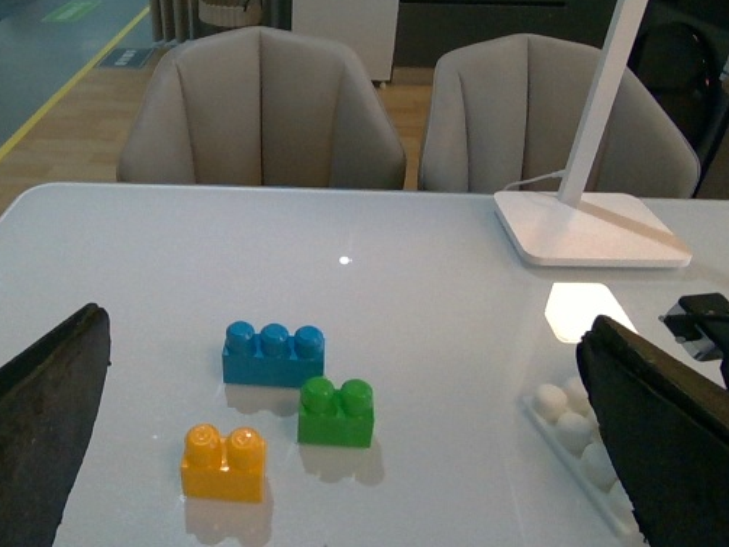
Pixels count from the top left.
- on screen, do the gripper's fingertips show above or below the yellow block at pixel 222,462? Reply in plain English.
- In the image, the gripper's fingertips are above the yellow block at pixel 222,462.
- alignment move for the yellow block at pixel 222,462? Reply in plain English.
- Just 5.9 cm to the left and 30.8 cm down.
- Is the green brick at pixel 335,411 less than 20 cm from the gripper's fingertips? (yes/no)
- No
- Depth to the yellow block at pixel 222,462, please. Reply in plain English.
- Depth: 42.7 cm.
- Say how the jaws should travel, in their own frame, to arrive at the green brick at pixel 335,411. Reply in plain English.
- Using the gripper's own axes, the move from the fingertips to the green brick at pixel 335,411 is 2.9 cm to the right, 31.1 cm down and 24.8 cm forward.
